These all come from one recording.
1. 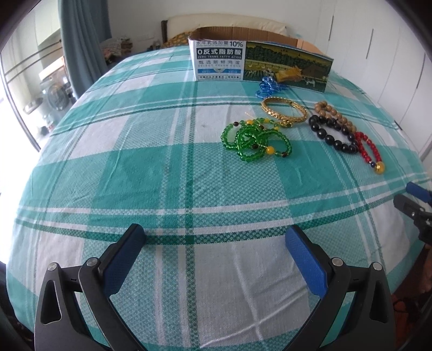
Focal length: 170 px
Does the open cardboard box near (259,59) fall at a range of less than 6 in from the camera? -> No.
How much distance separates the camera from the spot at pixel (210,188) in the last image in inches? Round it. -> About 5 in.
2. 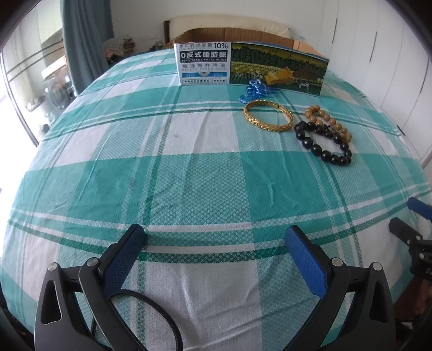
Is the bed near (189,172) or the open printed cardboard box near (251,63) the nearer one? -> The bed.
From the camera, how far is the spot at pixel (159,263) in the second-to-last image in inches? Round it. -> About 4 in.
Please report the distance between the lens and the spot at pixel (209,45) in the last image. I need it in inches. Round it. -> About 8 in.
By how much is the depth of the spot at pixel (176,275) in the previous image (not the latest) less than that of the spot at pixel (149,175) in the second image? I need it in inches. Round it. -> 2 in.
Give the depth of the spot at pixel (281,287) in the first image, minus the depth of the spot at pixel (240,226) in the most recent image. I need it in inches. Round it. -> -1 in.
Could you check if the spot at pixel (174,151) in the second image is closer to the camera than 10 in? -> Yes.
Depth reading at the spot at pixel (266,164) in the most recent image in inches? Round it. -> About 6 in.
